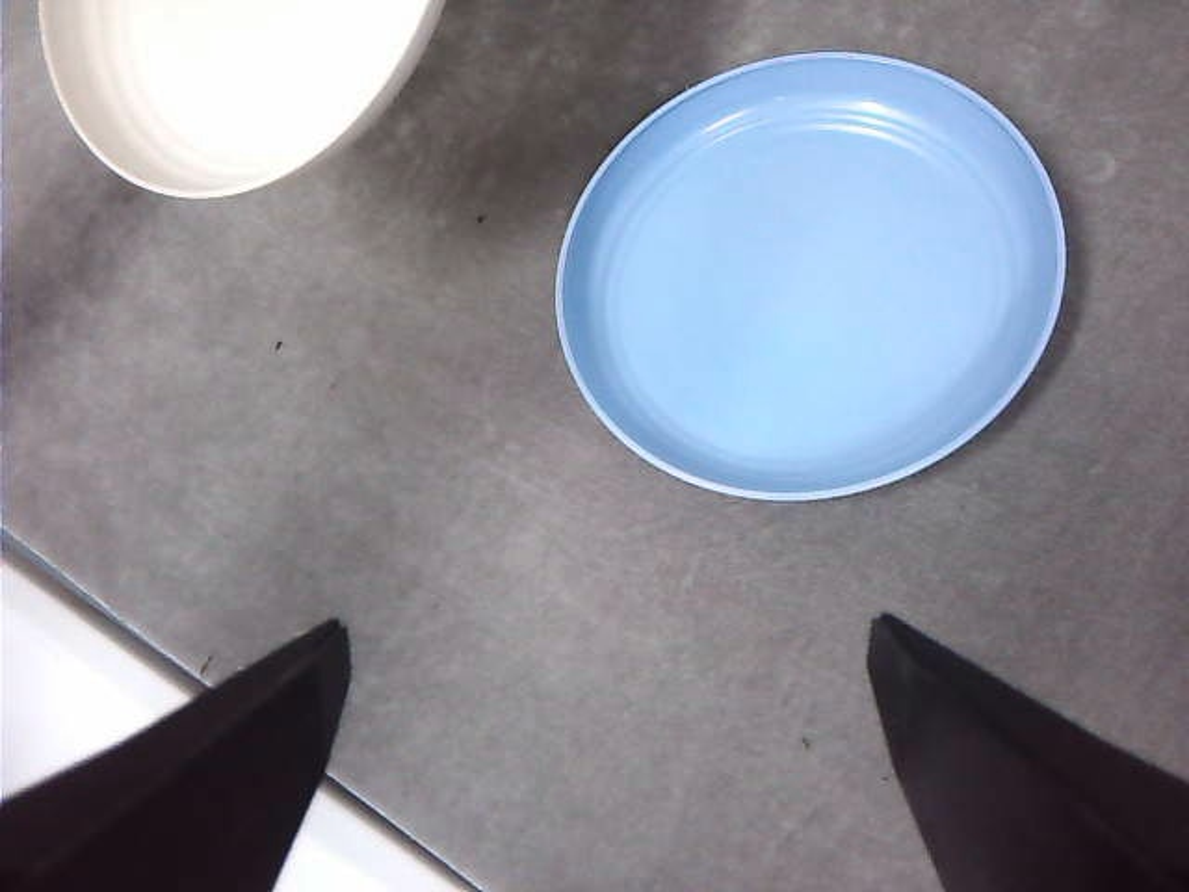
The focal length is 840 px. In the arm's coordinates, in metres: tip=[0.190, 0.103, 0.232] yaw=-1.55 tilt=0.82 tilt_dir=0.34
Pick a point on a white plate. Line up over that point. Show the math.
White plate: pixel (225, 84)
Spot straight below the gripper: (788, 735)
Error right in the picture ≈ -0.205 m
Error up in the picture ≈ 0.259 m
Picture right, in the arm's axes = (cos(yaw), sin(yaw)) = (cos(-1.55), sin(-1.55)) = (0.021, -1.000)
Picture up, in the arm's axes = (-sin(yaw), cos(yaw)) = (1.000, 0.021)
Move = error right × picture right + error up × picture up = -0.205 × (0.021, -1.000) + 0.259 × (1.000, 0.021) = (0.255, 0.210) m
Goal = tip + move = (0.190, 0.103) + (0.255, 0.210) = (0.445, 0.313) m
Length of the move = √(0.255² + 0.210²) = 0.330 m
Lined up before the move (within 0.02 m)? 0.330 ≥ 0.02, so no
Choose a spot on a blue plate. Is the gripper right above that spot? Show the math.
Blue plate: pixel (812, 270)
Spot straight below the gripper: (788, 735)
Error right in the picture ≈ 0.026 m
Error up in the picture ≈ 0.186 m
Picture right, in the arm's axes = (cos(yaw), sin(yaw)) = (cos(-1.55), sin(-1.55)) = (0.021, -1.000)
Picture up, in the arm's axes = (-sin(yaw), cos(yaw)) = (1.000, 0.021)
Move = error right × picture right + error up × picture up = 0.026 × (0.021, -1.000) + 0.186 × (1.000, 0.021) = (0.187, -0.022) m
Goal = tip + move = (0.190, 0.103) + (0.187, -0.022) = (0.377, 0.081) m
Length of the move = √(0.187² + (-0.022)²) = 0.188 m
Lined up (within 0.02 m)? 0.188 ≥ 0.02, so no
